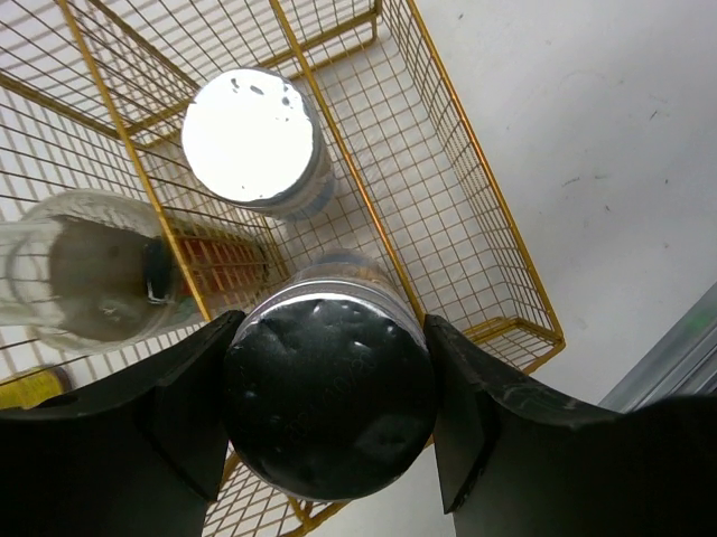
- is the camera less than 4.6 cm away from the point at (475,489)
A: Yes
B: No
- B: No
- What's the depth to the point at (90,516)?
A: 9.3 cm
B: 6.5 cm
C: 13.4 cm
D: 19.2 cm
- B: 6.5 cm
- If I'm looking through this camera, how far away is the point at (434,454)?
A: 11.5 cm
B: 36.7 cm
C: 65.5 cm
D: 20.6 cm
- B: 36.7 cm
